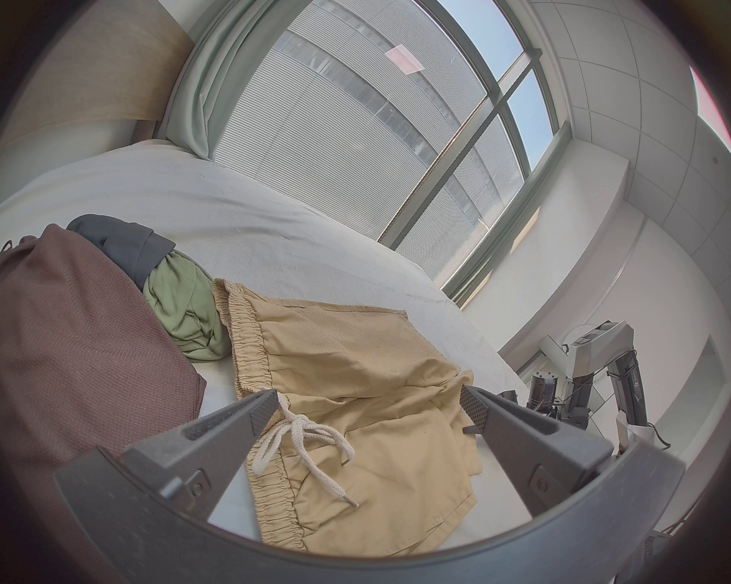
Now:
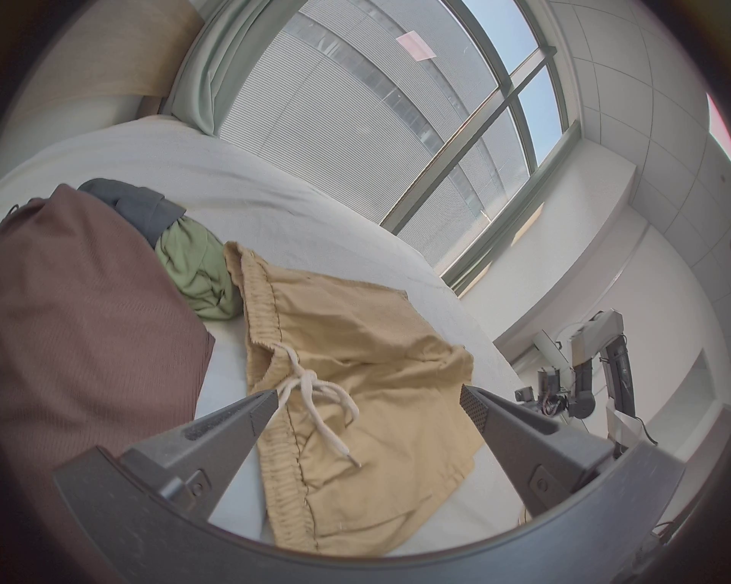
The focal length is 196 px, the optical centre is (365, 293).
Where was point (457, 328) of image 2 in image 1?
[460, 343]
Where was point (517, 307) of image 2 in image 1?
[521, 314]
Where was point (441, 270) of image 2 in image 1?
[442, 281]
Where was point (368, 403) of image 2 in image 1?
[366, 438]
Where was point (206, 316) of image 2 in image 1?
[196, 358]
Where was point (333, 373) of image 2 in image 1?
[327, 412]
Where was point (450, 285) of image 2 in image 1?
[452, 297]
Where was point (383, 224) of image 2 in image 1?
[381, 239]
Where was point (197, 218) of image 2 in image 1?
[186, 251]
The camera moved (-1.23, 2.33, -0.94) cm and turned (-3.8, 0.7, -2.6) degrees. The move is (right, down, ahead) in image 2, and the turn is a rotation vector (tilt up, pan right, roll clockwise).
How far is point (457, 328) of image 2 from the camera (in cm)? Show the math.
Same point in image 1: (460, 343)
Lens distortion: too large to triangulate
Depth by eye ≈ 70.7 cm
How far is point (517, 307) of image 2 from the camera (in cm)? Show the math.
Same point in image 1: (521, 314)
Lens distortion: too large to triangulate
Depth by eye ≈ 161.9 cm
